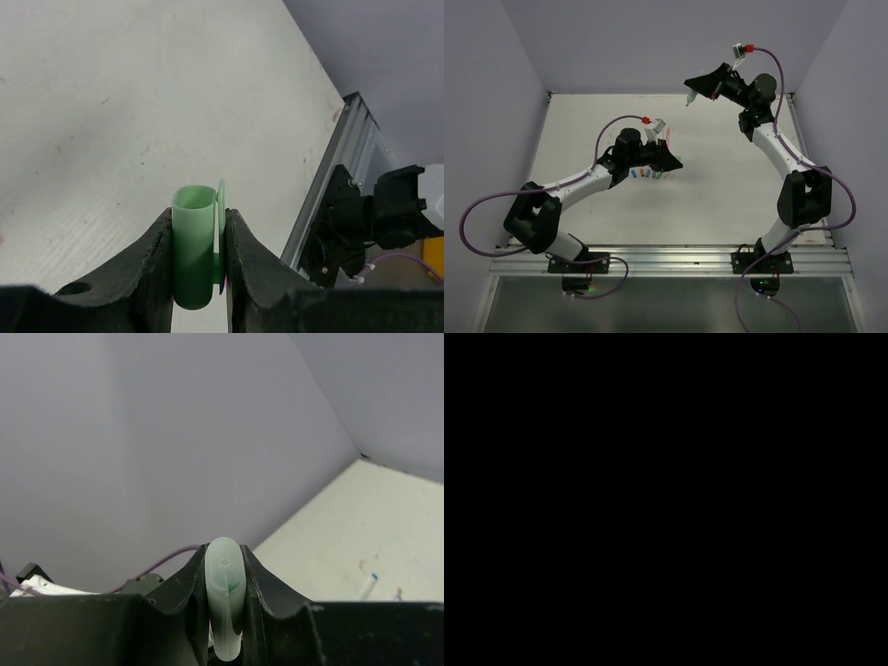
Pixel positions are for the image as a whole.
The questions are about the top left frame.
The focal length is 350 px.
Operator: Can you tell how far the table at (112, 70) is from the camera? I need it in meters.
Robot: It's 0.333 meters away.
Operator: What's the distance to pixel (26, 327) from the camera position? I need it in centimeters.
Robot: Depth: 3.5 centimeters.
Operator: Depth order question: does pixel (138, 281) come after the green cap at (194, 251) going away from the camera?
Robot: No
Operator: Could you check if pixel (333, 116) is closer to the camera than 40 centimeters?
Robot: No
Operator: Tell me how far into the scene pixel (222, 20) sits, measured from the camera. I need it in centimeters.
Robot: 46.1 centimeters.
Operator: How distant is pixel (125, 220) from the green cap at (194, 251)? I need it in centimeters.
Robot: Approximately 21.0 centimeters.
